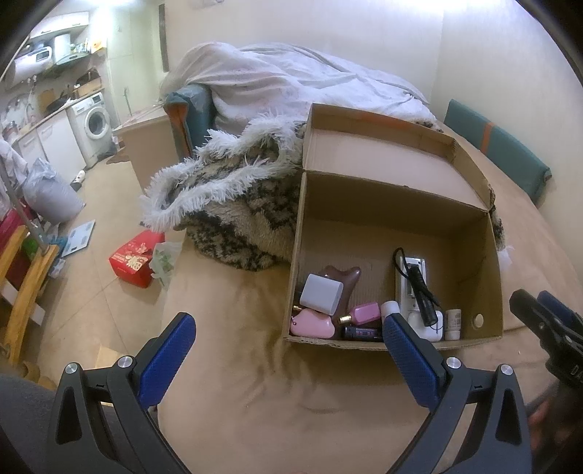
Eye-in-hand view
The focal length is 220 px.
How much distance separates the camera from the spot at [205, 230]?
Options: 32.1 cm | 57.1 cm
32.1 cm
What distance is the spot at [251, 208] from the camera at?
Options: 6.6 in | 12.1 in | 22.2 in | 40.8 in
12.1 in
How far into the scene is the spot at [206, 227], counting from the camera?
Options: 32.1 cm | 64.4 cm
32.1 cm
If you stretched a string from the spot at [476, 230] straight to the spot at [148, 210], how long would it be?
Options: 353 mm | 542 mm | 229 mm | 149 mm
542 mm
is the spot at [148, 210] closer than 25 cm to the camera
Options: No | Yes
No
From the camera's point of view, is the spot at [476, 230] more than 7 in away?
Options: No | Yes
Yes
